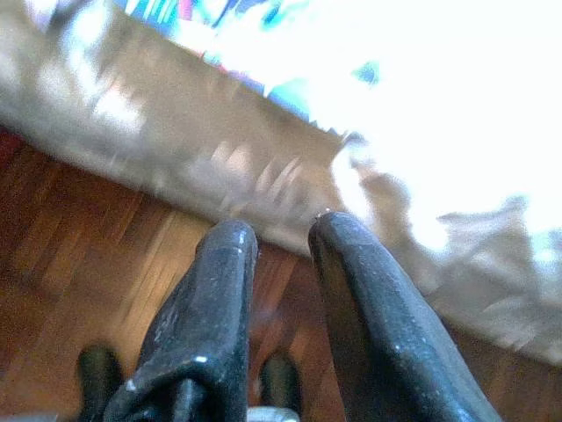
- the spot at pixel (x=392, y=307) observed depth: 0.060 m
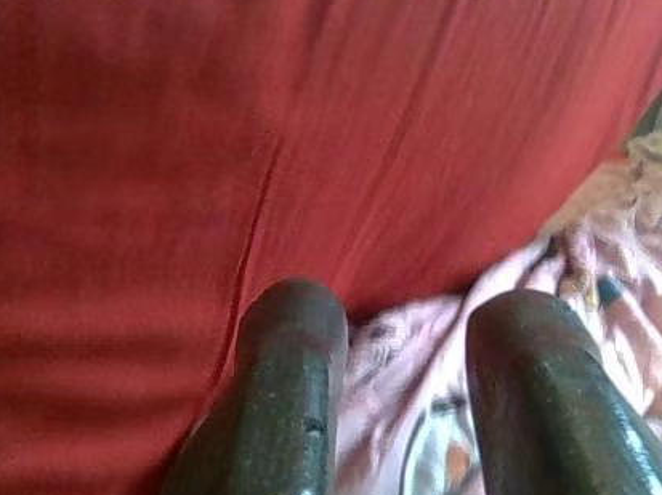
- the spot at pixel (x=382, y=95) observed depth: 0.347 m
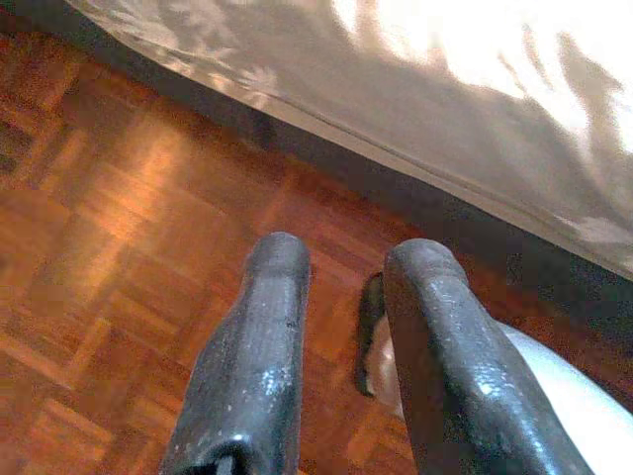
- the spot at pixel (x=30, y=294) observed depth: 0.703 m
